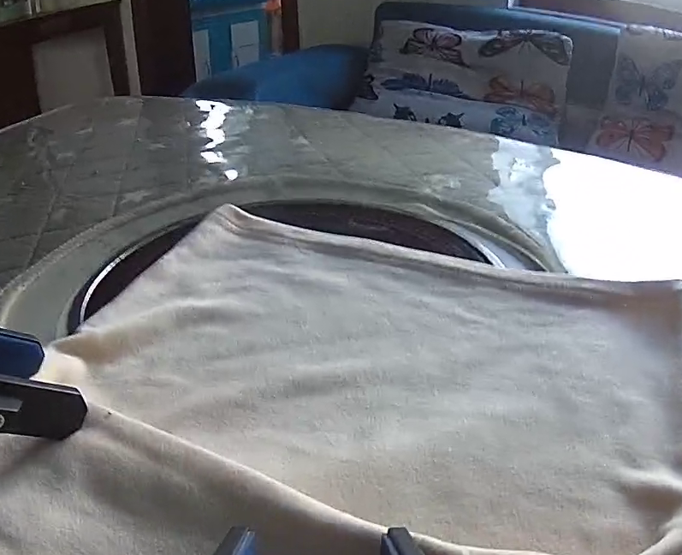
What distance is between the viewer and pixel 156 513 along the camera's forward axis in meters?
0.176

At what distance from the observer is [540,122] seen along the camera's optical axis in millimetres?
1687

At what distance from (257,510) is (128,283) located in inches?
8.47

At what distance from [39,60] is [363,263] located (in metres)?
3.116

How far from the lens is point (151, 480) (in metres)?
0.182

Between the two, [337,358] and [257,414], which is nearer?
[257,414]

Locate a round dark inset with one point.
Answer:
(112,293)

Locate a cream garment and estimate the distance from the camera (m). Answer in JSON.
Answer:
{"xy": [386, 378], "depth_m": 0.259}

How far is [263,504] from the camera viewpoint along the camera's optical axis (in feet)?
0.568

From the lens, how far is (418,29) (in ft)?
6.085

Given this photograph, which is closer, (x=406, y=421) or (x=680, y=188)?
(x=406, y=421)

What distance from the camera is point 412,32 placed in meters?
1.862

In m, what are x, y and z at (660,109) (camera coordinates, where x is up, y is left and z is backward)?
(0.489, -0.862, -1.545)

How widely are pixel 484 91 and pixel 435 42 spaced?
0.218m

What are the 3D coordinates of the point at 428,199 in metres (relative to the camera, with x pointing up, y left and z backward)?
(0.055, -0.061, -0.446)

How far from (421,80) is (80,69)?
1.859 meters

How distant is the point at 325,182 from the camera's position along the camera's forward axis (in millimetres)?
477

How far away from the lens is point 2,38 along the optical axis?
2.384m

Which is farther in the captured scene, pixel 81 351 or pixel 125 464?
pixel 81 351
